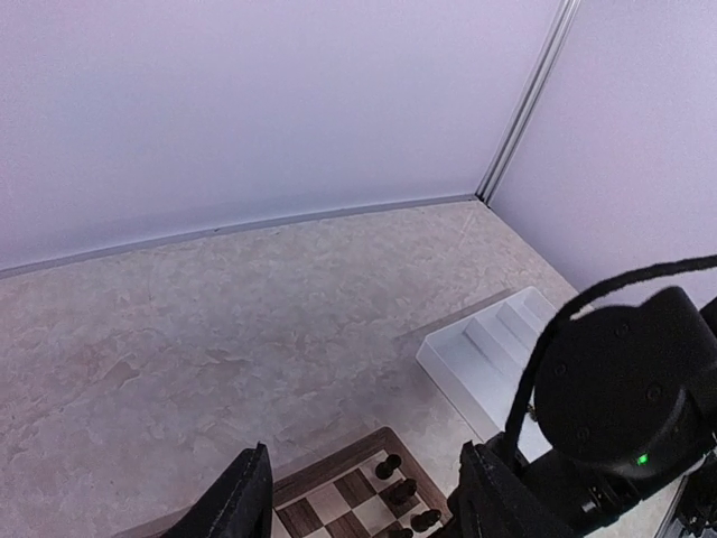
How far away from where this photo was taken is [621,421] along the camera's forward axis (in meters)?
0.099

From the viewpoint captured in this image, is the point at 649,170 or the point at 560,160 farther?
the point at 560,160

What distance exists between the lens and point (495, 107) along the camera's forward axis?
2.488 feet

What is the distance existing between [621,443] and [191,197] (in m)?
0.574

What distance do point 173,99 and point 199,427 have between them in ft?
1.254

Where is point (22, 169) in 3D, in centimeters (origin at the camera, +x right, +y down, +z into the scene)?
(-41.7, -12.4, 35.4)

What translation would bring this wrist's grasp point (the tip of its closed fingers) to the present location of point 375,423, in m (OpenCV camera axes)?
(0.016, 0.114, 0.311)

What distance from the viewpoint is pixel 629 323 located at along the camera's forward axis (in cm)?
11.0

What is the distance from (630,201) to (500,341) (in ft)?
1.404

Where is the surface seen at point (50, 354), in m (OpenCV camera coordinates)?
(-0.342, 0.094, 0.339)

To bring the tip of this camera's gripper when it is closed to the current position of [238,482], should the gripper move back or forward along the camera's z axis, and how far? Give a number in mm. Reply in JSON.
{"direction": "back", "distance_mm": 20}

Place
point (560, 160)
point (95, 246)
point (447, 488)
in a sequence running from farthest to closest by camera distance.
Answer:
point (560, 160) → point (95, 246) → point (447, 488)

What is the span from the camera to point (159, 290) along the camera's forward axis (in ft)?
1.490

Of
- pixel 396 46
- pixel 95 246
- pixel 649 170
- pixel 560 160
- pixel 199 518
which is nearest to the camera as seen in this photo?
pixel 199 518

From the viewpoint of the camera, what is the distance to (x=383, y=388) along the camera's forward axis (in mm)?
442

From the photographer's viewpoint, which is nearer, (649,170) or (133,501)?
(133,501)

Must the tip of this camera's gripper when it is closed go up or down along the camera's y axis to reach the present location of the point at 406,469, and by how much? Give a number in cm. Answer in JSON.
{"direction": "down", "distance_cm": 14.1}

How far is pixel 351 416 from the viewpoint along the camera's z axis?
404 millimetres

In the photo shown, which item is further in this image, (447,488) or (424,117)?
(424,117)

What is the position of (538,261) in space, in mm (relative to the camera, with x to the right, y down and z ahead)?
(366, -17, 757)

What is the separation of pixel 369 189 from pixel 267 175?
0.715 ft

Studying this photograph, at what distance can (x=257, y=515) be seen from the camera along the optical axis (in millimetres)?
84

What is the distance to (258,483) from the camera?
8.6cm

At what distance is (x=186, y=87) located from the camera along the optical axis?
1.391 ft

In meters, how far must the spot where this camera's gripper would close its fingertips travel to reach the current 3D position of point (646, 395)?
0.090

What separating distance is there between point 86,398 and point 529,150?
3.061 feet
